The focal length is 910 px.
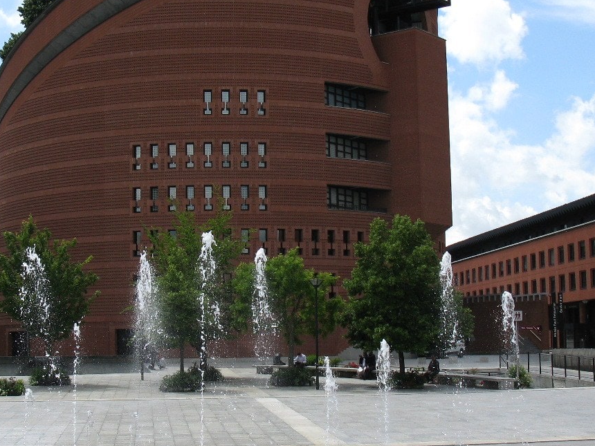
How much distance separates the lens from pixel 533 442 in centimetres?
1617

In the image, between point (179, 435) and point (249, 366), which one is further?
point (249, 366)

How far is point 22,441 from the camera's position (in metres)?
16.5

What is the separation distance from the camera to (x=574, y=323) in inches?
3151

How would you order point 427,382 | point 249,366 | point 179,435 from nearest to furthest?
point 179,435 → point 427,382 → point 249,366

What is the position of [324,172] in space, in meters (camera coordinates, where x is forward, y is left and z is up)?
(59.50, -1.74, 3.30)

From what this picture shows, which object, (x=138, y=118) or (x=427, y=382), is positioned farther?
(x=138, y=118)

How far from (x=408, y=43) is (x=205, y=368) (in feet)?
114

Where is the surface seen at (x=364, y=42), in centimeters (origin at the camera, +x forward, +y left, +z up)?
(6160, -449, 1218)

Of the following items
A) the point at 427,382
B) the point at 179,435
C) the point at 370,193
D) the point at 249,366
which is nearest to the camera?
the point at 179,435

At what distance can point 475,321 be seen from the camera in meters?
64.5

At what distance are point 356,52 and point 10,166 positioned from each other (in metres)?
26.0

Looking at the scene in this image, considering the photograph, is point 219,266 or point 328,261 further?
point 328,261

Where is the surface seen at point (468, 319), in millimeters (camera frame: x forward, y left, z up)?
(37987, -7164, -4059)

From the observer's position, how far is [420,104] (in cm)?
6163

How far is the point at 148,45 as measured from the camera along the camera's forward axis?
5941 centimetres

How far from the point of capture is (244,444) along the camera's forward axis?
16.1 meters

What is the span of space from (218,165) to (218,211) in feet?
17.2

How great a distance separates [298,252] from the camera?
191 ft

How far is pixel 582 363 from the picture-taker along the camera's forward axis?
41789 mm

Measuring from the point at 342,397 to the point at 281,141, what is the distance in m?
33.5

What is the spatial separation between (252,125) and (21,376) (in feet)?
77.9

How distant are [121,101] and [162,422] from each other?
42366 millimetres
